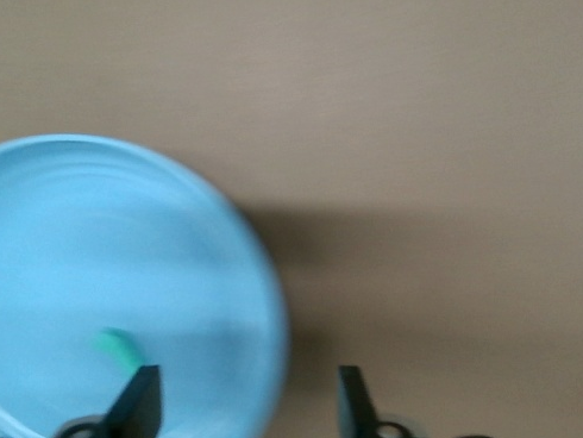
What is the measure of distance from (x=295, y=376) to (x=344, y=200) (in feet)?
0.330

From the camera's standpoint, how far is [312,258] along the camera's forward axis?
0.244 m

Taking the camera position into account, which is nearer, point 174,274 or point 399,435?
point 399,435

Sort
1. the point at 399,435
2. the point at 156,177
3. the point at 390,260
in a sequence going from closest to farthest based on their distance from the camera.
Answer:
the point at 399,435 → the point at 156,177 → the point at 390,260

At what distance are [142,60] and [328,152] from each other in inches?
4.12

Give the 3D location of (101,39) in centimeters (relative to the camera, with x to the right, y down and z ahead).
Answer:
(-9.5, -8.9, 22.5)

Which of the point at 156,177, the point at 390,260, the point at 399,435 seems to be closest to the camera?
the point at 399,435

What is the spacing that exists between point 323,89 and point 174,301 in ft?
0.437

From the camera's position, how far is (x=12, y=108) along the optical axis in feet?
0.752

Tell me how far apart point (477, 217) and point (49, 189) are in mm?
220

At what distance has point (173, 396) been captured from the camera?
9.78 inches

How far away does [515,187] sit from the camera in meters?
0.240

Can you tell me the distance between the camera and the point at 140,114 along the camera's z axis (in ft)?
0.758

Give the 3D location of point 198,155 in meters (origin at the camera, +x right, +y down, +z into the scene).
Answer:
(-0.048, -0.033, 0.235)

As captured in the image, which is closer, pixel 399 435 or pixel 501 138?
pixel 399 435

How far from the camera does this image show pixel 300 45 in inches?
8.94

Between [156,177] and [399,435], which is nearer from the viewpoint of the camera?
[399,435]

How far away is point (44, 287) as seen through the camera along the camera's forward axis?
23.9 cm

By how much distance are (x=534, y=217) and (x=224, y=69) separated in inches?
6.97

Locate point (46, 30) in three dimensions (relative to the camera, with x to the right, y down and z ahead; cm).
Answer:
(-12.2, -9.4, 22.3)

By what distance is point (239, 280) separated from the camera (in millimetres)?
233

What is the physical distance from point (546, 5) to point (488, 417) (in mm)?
218

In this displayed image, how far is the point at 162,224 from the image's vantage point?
0.767 feet
